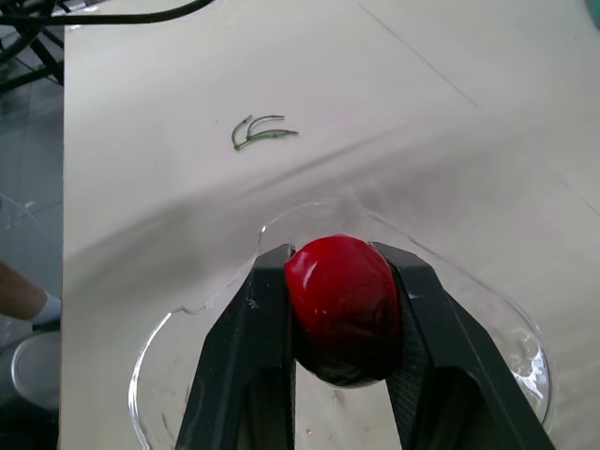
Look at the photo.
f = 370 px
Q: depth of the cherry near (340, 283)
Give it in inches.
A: 2.7 in
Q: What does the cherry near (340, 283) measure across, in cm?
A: 1.9 cm
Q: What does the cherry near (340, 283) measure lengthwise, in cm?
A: 2.9 cm
